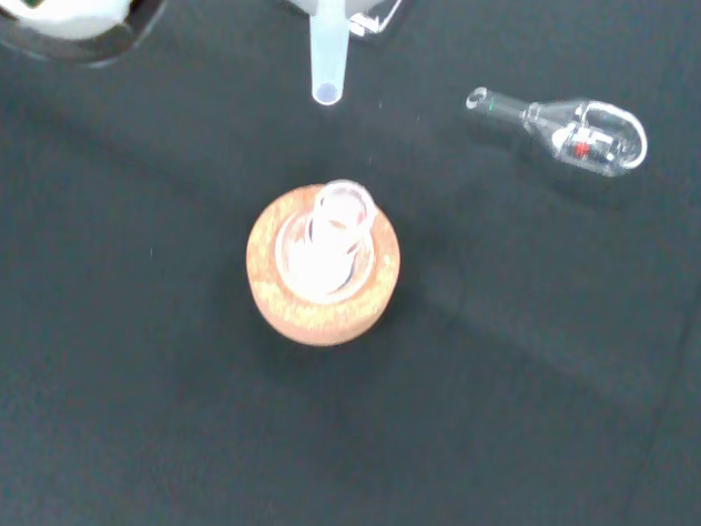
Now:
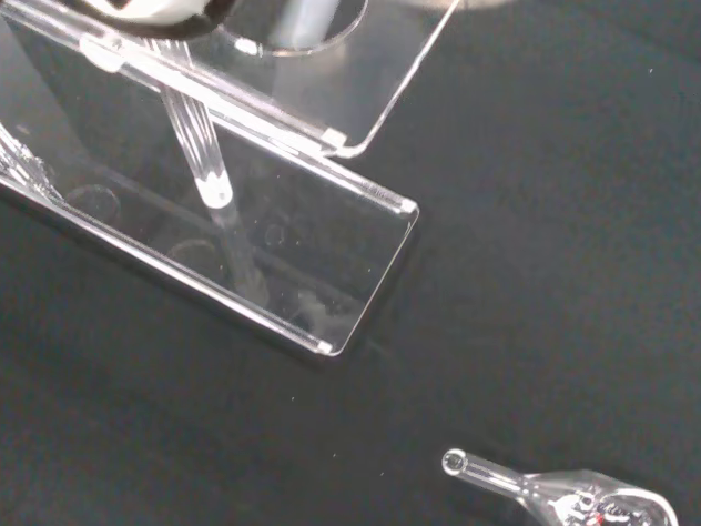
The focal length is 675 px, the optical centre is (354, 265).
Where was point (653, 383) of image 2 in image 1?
[627, 54]
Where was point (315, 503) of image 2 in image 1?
[369, 131]
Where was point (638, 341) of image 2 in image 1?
[615, 26]
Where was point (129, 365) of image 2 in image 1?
[213, 34]
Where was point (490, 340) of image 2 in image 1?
[501, 23]
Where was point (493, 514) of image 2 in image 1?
[505, 139]
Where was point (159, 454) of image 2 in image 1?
[243, 96]
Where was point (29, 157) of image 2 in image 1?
out of view
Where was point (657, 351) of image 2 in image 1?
[630, 33]
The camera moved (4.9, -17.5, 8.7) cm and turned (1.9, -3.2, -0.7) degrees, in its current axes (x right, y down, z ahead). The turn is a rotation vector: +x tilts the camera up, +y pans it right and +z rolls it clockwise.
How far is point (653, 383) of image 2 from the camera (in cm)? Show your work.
In image 1: (627, 54)
Lens distortion: small
Without the rotation = (627, 54) rotated by (-1.9, 3.2, 0.7) degrees = (671, 77)
Parallax in y = 77 - 383 = -306 px
Pixels from centre = 77 - 265 = -188 px
Depth = (focal length * move down - pixels from centre * move ahead) / parallax = (675 * (-17.5) - (-188) * 8.7) / (-306) = (-11812.5 - (-1635.6)) / (-306) = -10176.9 / (-306) = 33.3 cm
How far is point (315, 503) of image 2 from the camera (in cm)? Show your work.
In image 1: (369, 131)
Lens distortion: small
Without the rotation = (369, 131) rotated by (-1.9, 3.2, 0.7) degrees = (408, 154)
Parallax in y = 154 - 503 = -349 px
Pixels from centre = 154 - 265 = -111 px
Depth = (focal length * move down - pixels from centre * move ahead) / parallax = (675 * (-17.5) - (-111) * 8.7) / (-349) = (-11812.5 - (-965.7)) / (-349) = -10846.8 / (-349) = 31.1 cm
